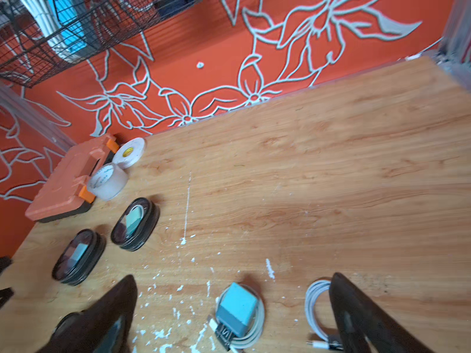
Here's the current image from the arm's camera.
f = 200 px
Measured from the fingertips, the loose plug at <236, 306> is 19.6 cm away.
